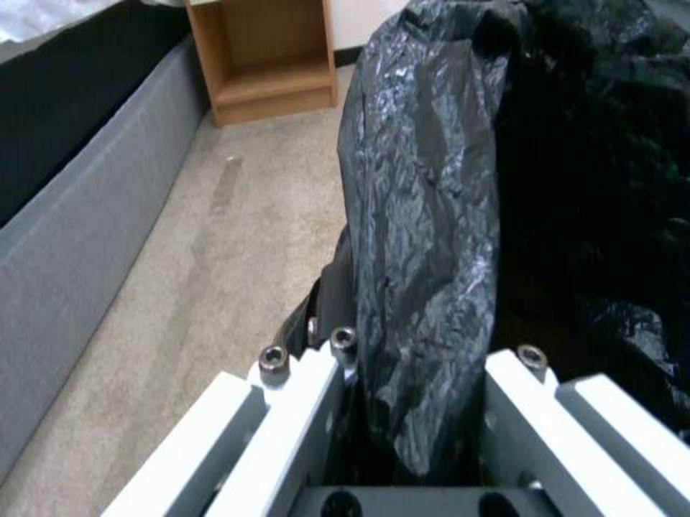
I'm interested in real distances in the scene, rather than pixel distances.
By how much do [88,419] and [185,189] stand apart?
0.506 metres

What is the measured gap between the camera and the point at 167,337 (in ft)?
1.931

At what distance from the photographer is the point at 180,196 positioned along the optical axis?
88.4 centimetres

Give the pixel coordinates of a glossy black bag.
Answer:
(423, 215)

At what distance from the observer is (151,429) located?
485 mm

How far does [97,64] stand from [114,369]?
48.4 centimetres

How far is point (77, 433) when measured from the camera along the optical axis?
1.617 ft

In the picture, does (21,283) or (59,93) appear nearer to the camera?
(21,283)

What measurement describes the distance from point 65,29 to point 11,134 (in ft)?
0.585

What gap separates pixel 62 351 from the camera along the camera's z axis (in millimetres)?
542

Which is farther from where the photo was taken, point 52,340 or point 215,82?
point 215,82

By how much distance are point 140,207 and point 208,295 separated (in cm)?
26.9

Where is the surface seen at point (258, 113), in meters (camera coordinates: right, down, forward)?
(-0.281, -0.354, 1.131)

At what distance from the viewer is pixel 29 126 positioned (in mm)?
550

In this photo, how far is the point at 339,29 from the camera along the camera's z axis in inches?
51.55

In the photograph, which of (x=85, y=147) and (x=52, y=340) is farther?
(x=85, y=147)

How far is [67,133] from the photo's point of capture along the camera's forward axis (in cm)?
62.6

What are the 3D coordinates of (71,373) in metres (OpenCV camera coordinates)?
(-0.440, 0.138, 0.558)
